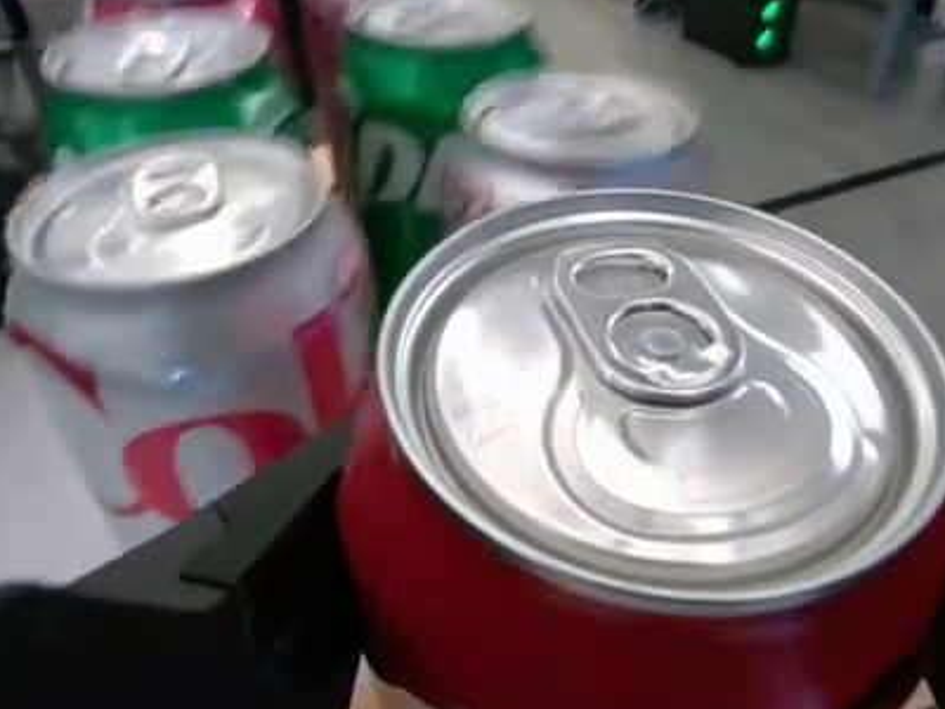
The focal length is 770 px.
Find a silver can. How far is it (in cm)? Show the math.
Position in the image: (178, 348)
Opposite edges: (41, 388), (349, 218)
Span in pixels = sqrt((349 - 41)^2 + (388 - 218)^2) = 352 px
Actual span: about 6.1 cm
Distance from the camera = focal length * actual span / span in pixels = 770 * 6.1 / 352 = 13.3 cm
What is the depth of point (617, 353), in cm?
7.6
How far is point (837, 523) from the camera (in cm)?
6.7
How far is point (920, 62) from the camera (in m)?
3.301
